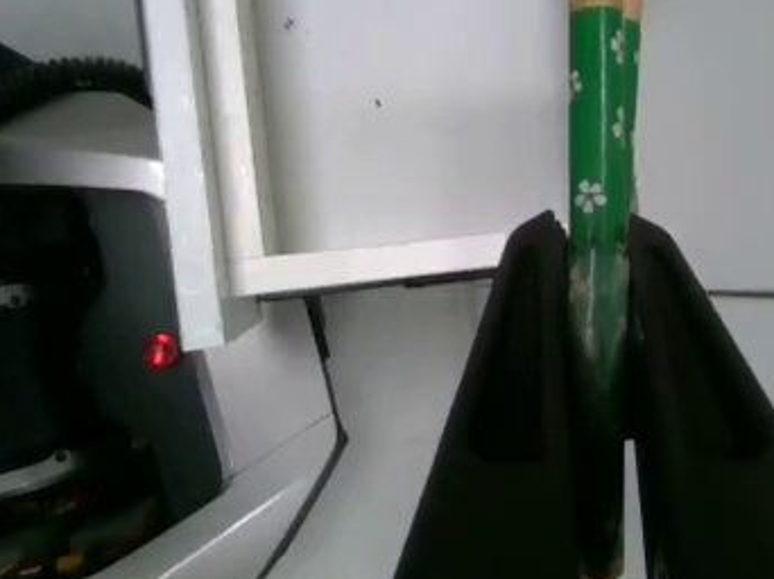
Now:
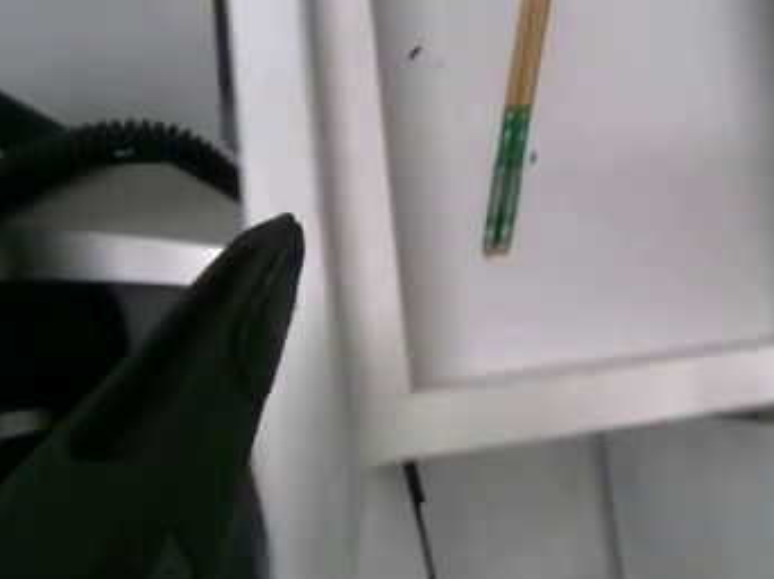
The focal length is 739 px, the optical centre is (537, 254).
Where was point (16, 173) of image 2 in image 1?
out of view
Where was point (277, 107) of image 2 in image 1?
[204, 91]
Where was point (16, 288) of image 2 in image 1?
[4, 190]
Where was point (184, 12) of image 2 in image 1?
out of view
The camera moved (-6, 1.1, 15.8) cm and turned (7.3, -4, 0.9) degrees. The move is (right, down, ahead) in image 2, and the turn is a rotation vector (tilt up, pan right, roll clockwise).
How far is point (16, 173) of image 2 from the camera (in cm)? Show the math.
In image 1: out of view, so can't triangulate
Depth by eye ≈ 44.4 cm
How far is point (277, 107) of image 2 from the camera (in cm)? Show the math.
In image 1: (204, 91)
Lens distortion: small
With the camera's turn undone = (204, 91) rotated by (-7.3, 4, -0.9) degrees = (268, 195)
Shift in y = 195 - 107 = 88 px
Pixels from centre = 195 - 254 = -59 px
Depth = (focal length * move down - pixels from centre * move ahead) / shift = (739 * 1.1 - (-59) * 15.8) / 88 = (812.9 - (-932.2)) / 88 = 1745.1 / 88 = 19.8 cm
